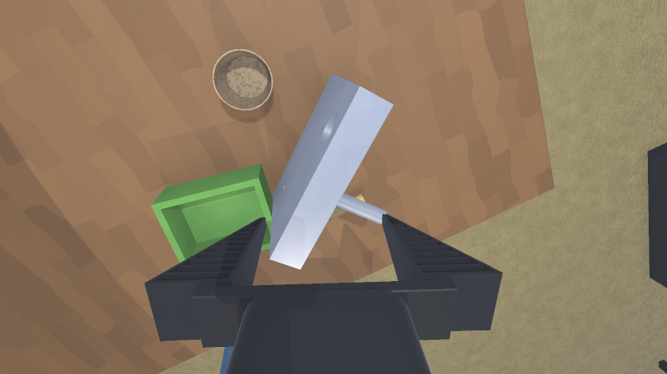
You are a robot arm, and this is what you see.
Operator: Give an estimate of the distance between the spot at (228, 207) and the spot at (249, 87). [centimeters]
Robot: about 13.0 cm
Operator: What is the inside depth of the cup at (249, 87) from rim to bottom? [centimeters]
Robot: about 3.6 cm
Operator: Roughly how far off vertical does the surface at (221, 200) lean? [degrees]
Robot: about 90 degrees
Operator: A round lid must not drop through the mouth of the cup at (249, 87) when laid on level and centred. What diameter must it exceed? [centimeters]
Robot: about 4.6 cm
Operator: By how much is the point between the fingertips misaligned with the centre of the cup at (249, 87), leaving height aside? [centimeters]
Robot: about 8.8 cm
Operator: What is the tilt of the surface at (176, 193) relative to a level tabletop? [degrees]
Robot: about 90 degrees
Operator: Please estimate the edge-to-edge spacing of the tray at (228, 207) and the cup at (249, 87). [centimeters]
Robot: about 6.3 cm
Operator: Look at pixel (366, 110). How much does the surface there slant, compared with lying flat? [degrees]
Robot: about 0 degrees
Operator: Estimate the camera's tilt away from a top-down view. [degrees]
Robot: about 25 degrees
